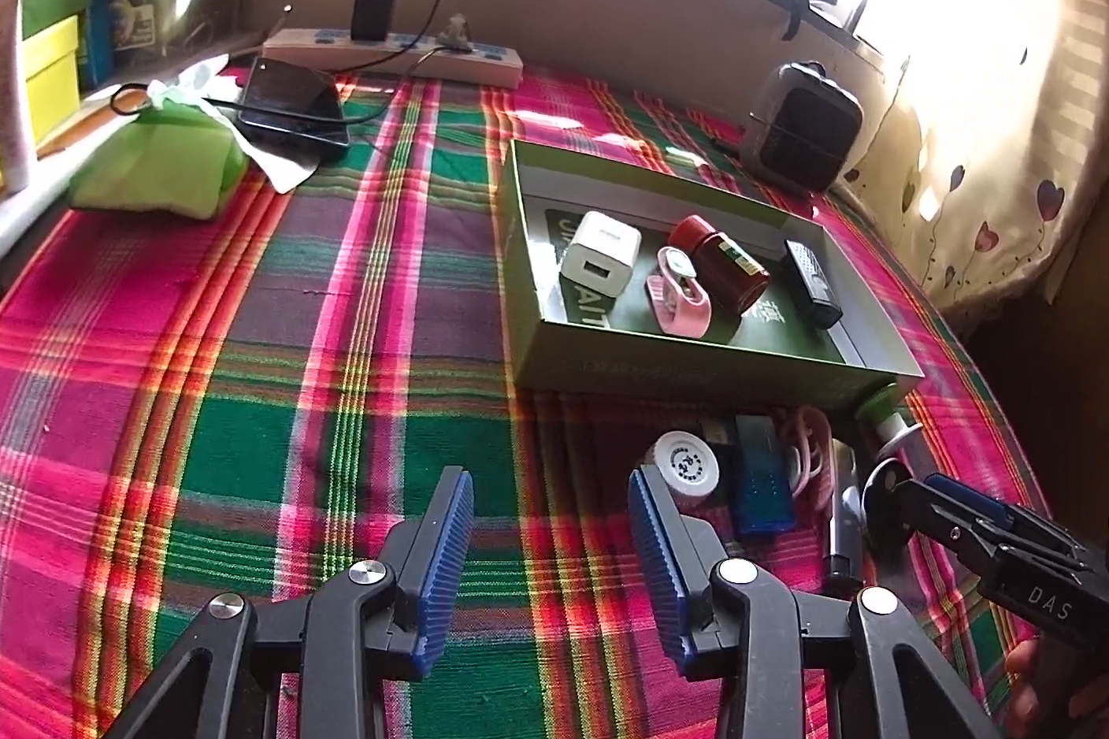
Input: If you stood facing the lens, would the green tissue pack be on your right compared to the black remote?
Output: yes
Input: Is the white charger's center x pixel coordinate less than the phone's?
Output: no
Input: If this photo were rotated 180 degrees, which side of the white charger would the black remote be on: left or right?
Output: left
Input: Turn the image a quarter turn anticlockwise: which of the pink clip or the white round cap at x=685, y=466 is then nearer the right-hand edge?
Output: the white round cap
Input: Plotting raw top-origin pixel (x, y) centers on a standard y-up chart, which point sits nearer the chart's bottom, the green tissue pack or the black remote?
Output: the green tissue pack
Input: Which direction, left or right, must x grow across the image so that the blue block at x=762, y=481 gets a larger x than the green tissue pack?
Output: right
